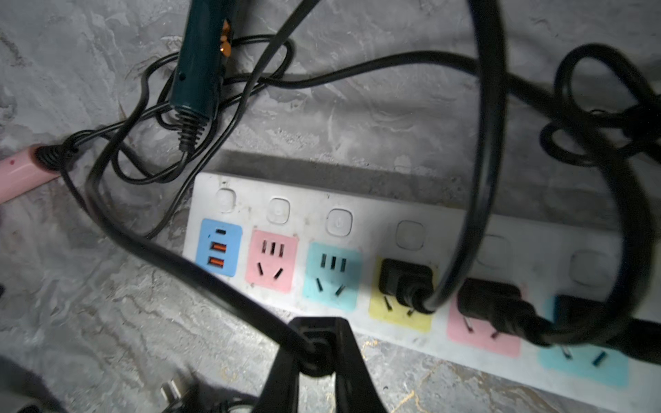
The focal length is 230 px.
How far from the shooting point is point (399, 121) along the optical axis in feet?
0.558

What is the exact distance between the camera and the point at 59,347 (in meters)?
0.232

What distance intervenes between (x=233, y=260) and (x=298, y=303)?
53mm

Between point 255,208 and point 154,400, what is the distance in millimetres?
192

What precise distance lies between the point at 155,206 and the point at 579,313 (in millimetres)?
299

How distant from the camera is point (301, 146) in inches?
7.35

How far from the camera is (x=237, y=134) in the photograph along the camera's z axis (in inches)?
7.91

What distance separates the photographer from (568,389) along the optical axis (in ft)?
0.370

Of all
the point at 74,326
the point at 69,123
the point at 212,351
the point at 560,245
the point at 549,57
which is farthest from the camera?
the point at 69,123

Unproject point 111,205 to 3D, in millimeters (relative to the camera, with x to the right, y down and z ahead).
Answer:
(-205, 3, 228)

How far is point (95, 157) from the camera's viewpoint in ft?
0.776

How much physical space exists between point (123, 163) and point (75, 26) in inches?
6.74

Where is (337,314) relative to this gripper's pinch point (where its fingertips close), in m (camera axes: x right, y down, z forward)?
(0.006, 0.013, 0.047)

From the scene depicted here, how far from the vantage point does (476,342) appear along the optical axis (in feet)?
0.405

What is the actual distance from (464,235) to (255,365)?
0.186m

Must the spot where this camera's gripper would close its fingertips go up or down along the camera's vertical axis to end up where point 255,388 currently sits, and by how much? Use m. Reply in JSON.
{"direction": "down", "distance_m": 0.085}

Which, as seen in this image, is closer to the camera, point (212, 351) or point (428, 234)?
point (428, 234)

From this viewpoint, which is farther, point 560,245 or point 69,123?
point 69,123

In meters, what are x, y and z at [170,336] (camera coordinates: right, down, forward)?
(-0.130, 0.110, 0.202)

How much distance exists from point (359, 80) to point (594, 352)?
0.198m

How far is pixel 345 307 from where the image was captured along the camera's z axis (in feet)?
0.461

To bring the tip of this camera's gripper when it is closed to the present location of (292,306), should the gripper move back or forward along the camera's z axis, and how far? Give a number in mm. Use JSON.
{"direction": "forward", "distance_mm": 54}

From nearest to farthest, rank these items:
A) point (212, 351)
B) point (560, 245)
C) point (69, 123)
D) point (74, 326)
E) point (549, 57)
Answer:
1. point (560, 245)
2. point (549, 57)
3. point (212, 351)
4. point (74, 326)
5. point (69, 123)

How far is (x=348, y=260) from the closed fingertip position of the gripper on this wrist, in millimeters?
53

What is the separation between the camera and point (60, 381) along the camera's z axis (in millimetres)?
229

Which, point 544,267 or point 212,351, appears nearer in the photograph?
point 544,267

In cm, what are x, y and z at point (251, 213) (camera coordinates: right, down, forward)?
(-4.7, 0.7, 16.0)
